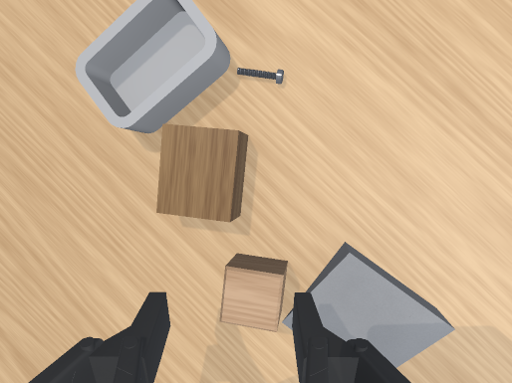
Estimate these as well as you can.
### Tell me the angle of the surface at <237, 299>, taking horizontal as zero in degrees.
approximately 0 deg

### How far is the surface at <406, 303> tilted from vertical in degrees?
approximately 68 deg

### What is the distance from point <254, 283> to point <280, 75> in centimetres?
approximately 11.1 cm

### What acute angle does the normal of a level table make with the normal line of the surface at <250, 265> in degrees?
approximately 89 deg

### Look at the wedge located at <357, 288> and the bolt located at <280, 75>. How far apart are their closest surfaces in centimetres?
approximately 9.5 cm

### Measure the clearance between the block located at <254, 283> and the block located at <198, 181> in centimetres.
approximately 2.2 cm

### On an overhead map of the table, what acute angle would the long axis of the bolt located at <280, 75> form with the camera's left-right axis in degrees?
approximately 10 deg

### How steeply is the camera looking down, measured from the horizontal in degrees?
approximately 80 deg

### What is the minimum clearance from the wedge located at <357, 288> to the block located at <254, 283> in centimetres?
approximately 0.4 cm

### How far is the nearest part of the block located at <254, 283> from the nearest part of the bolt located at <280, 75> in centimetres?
approximately 9.9 cm

